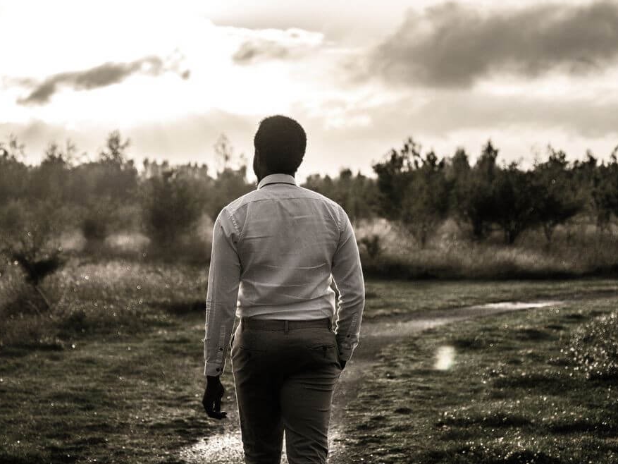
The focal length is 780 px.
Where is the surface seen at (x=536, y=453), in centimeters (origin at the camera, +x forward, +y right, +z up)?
(722, 205, -199)

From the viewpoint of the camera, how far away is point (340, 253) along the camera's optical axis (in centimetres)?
428

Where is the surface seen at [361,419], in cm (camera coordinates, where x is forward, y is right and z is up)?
(908, 59, -214)

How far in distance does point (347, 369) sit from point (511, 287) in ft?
38.8

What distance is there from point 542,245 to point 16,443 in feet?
81.6

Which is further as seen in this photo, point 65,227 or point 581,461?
point 65,227

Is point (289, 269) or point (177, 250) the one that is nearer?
point (289, 269)

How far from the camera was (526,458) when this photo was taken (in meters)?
7.19

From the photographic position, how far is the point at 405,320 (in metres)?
17.0

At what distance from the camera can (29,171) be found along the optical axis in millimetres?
52688

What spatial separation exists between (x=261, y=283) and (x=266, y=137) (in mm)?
815

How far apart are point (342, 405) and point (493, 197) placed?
22.6 metres

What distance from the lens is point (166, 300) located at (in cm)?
1795

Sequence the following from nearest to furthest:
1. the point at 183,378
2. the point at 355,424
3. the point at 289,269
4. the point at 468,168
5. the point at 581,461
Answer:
the point at 289,269 < the point at 581,461 < the point at 355,424 < the point at 183,378 < the point at 468,168

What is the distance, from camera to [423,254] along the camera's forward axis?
2706cm

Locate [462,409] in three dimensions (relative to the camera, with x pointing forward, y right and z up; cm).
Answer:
(901, 174, -200)

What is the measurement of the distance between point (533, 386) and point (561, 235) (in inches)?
897

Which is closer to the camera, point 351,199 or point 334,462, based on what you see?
point 334,462

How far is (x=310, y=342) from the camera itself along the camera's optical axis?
4.06m

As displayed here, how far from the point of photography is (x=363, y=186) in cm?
5163

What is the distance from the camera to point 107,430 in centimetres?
866

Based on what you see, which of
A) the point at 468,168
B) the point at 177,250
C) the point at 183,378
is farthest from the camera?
the point at 468,168

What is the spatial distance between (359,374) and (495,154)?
30408 millimetres
